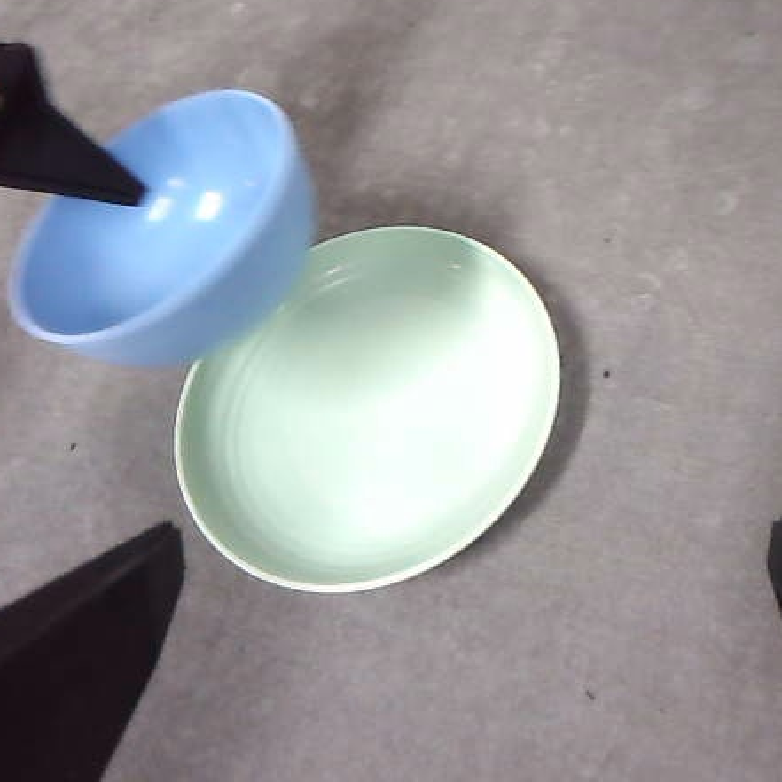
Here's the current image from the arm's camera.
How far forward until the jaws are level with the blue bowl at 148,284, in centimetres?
around 27.0 cm

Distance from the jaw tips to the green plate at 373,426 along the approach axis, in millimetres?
around 263 mm

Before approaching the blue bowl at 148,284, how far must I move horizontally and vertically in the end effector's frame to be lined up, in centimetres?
left by 15.9 cm, down by 3.7 cm

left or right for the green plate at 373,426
left

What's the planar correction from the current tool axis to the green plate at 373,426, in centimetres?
left by 5.3 cm, down by 11.0 cm

